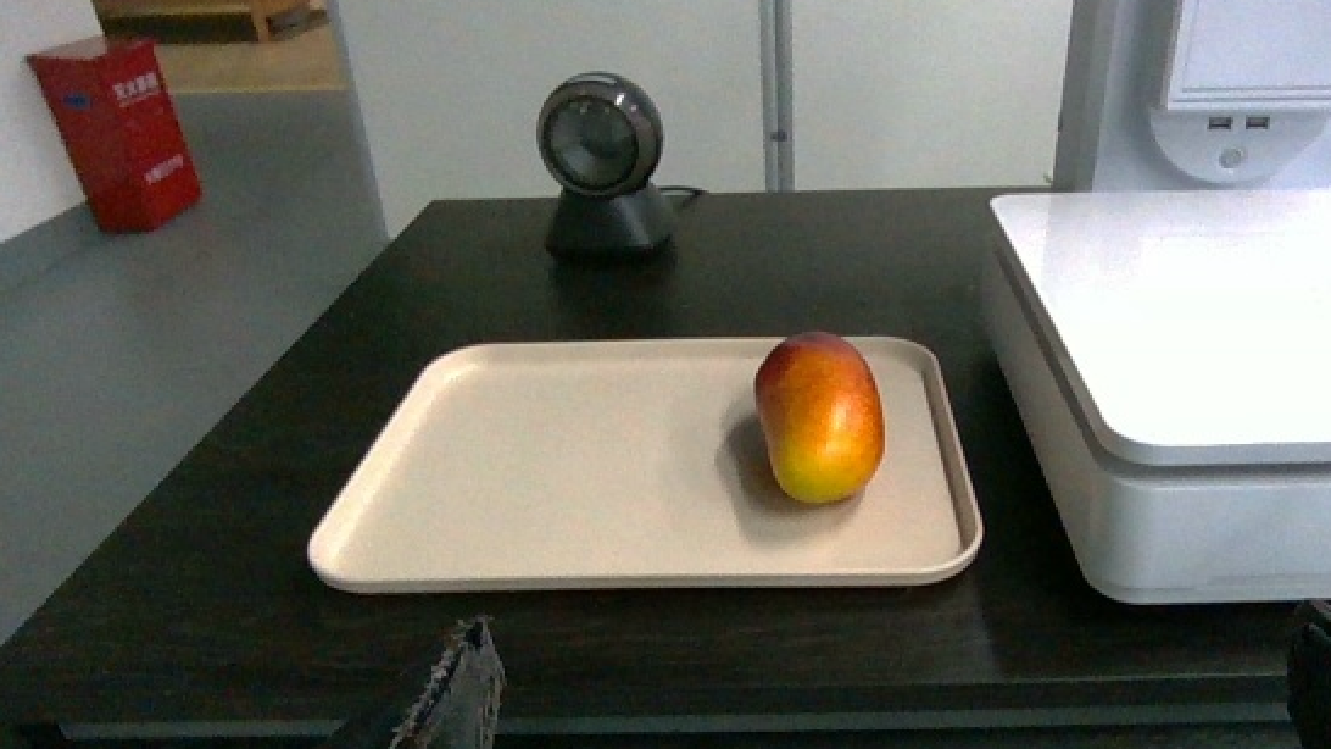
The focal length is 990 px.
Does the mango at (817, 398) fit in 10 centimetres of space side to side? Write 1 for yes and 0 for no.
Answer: 1
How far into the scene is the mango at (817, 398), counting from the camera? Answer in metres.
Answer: 0.456 metres
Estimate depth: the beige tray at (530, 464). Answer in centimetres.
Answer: 50.9 centimetres
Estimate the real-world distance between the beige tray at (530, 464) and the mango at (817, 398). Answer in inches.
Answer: 6.3 inches
